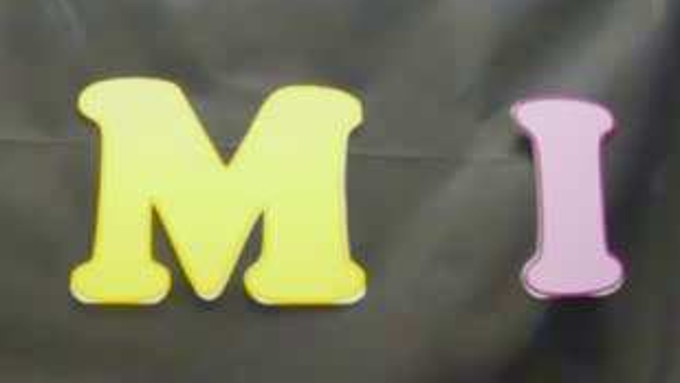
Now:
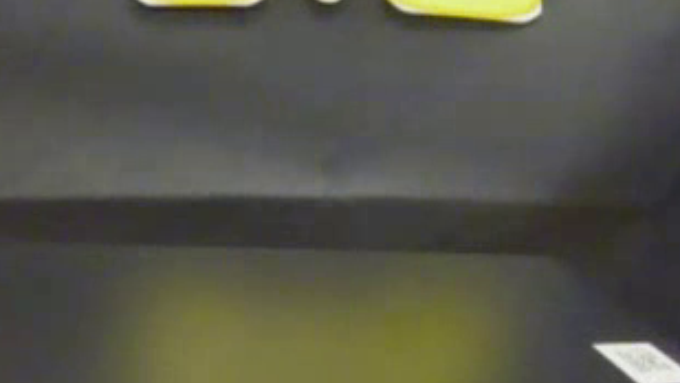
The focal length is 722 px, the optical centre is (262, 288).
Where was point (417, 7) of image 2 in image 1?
[271, 300]
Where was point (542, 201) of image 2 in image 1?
out of view
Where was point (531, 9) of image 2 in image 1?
[357, 293]
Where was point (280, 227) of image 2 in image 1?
out of view
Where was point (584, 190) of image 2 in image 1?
out of view
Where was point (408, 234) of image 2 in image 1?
out of view
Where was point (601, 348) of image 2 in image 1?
out of view
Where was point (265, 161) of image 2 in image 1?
out of view
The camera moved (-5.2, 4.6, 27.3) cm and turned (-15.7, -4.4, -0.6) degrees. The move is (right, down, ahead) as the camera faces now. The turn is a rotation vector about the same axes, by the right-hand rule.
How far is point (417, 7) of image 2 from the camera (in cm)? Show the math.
Match in image 1: (271, 300)
Lens distortion: too large to triangulate
Depth by eye ≈ 53.0 cm
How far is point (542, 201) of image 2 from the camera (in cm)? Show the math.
Match in image 1: out of view, so can't triangulate
Depth by eye ≈ 55.6 cm
